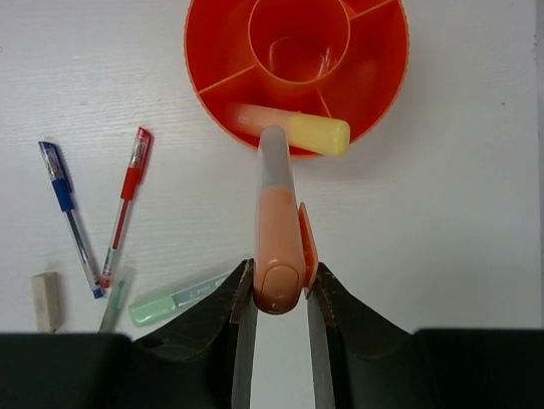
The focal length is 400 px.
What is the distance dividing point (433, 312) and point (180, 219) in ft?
0.831

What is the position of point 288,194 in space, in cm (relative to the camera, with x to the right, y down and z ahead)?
(0.7, -0.4, 16.1)

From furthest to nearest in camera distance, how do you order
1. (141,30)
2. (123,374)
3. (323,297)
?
(141,30) → (323,297) → (123,374)

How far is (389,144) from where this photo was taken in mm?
360

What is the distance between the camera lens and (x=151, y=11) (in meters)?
0.352

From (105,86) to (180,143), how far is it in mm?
82

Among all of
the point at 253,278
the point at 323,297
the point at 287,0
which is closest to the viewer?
the point at 323,297

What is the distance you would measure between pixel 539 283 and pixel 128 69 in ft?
1.416

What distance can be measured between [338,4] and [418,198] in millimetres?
194

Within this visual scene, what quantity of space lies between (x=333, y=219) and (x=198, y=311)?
0.280m

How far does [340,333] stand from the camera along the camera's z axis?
0.255 ft

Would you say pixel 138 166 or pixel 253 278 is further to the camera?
pixel 138 166

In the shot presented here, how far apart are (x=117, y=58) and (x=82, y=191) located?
12.3 cm

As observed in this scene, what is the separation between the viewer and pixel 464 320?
1.215 ft

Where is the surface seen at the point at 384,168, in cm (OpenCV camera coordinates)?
(10.4, -3.3, 36.1)

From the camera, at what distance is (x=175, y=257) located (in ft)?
1.200

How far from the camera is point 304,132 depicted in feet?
0.843

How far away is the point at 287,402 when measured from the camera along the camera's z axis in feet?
1.228

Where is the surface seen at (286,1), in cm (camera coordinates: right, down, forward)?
(1.0, -13.5, 26.5)

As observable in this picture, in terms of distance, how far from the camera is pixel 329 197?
36.3 centimetres

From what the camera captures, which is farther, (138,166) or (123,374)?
(138,166)

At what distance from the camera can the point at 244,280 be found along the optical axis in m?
0.119

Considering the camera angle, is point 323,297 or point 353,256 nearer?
point 323,297
